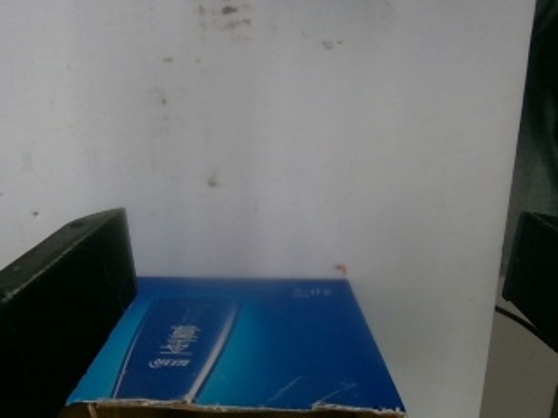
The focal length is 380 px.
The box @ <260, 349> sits 9.0 inches from the camera.
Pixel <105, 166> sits 12.4 inches from the camera.
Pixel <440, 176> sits 12.6 inches from the camera.
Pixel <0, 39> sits 11.5 inches from the camera.
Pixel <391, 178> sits 12.6 inches from the camera.
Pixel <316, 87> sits 12.0 inches from the camera.
